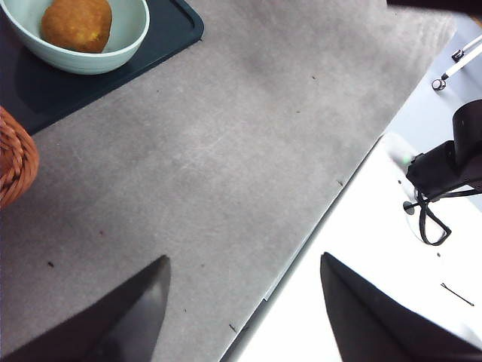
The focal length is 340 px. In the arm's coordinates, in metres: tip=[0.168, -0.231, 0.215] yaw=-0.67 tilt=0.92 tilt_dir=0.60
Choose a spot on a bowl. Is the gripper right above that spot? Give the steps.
Bowl: pixel (129, 34)
Going straight down, the gripper lands at: (161, 325)
Gap right in the image ~ -0.071 m
Gap up in the image ~ 0.264 m
Image right, in the arm's axes = (cos(yaw), sin(yaw)) = (cos(-0.67), sin(-0.67)) = (0.784, -0.621)
Image up, in the arm's axes = (-sin(yaw), cos(yaw)) = (0.621, 0.784)
Move = gap right * image right + gap up * image up = -0.071 * (0.784, -0.621) + 0.264 * (0.621, 0.784) = (0.108, 0.251) m
New position = tip + move = (0.168, -0.231) + (0.108, 0.251) = (0.276, 0.020) m
Length of the move = sqrt(0.108**2 + 0.251**2) = 0.273 m
Lined up (within 0.02 m)? 0.273 >= 0.02, so no
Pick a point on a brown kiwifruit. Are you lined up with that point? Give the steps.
Brown kiwifruit: pixel (77, 25)
Going straight down, the gripper lands at: (161, 325)
Gap right in the image ~ -0.112 m
Gap up in the image ~ 0.234 m
Image right, in the arm's axes = (cos(yaw), sin(yaw)) = (cos(-0.67), sin(-0.67)) = (0.784, -0.621)
Image up, in the arm's axes = (-sin(yaw), cos(yaw)) = (0.621, 0.784)
Move = gap right * image right + gap up * image up = -0.112 * (0.784, -0.621) + 0.234 * (0.621, 0.784) = (0.058, 0.253) m
New position = tip + move = (0.168, -0.231) + (0.058, 0.253) = (0.226, 0.022) m
Length of the move = sqrt(0.058**2 + 0.253**2) = 0.260 m
Lined up (within 0.02 m)? 0.260 >= 0.02, so no
